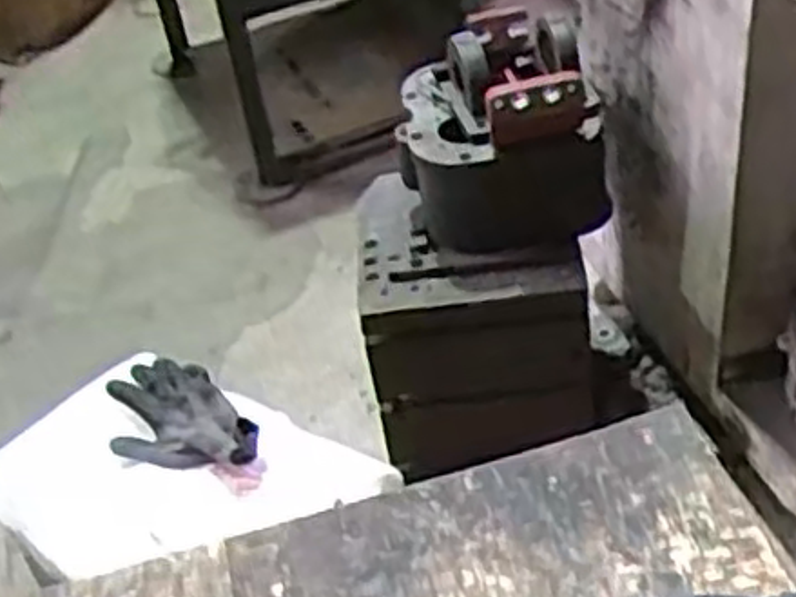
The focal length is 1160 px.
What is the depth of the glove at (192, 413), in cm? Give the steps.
Edge pixels: (109, 443), (257, 443)
Physical size ≈ 15.1 cm
Size in the image = 257 − 109 = 148 px
Distance = focal length × physical size ÷ size in the image = 1160 × 15.1 ÷ 148 = 118.4 cm
